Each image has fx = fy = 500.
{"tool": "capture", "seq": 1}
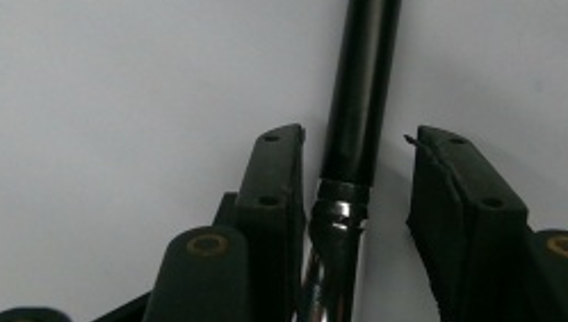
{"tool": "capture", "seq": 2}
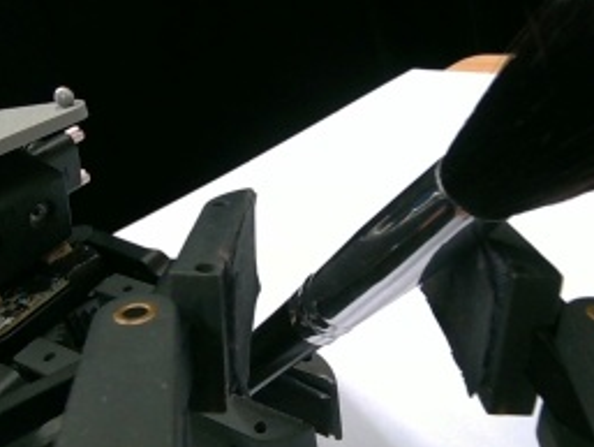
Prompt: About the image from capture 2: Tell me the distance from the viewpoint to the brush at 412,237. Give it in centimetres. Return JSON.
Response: {"estimate_cm": 7.3}

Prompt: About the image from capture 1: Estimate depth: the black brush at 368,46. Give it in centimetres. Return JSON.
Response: {"estimate_cm": 8.8}

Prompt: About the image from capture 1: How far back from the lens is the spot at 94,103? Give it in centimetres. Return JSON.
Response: {"estimate_cm": 12.0}

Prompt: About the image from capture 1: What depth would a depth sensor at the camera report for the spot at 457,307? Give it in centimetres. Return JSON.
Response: {"estimate_cm": 7.2}

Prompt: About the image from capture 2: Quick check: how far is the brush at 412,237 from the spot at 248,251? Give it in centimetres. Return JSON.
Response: {"estimate_cm": 3.5}

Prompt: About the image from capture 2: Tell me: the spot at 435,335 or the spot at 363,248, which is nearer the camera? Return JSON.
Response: {"estimate": "spot at 363,248"}

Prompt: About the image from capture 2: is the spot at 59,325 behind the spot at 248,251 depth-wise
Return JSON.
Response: {"estimate": true}

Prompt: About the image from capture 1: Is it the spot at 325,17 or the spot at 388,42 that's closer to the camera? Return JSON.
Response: {"estimate": "spot at 388,42"}

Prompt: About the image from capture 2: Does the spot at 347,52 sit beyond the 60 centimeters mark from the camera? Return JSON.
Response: {"estimate": true}

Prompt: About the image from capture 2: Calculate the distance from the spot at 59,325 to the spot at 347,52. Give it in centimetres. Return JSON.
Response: {"estimate_cm": 129.8}

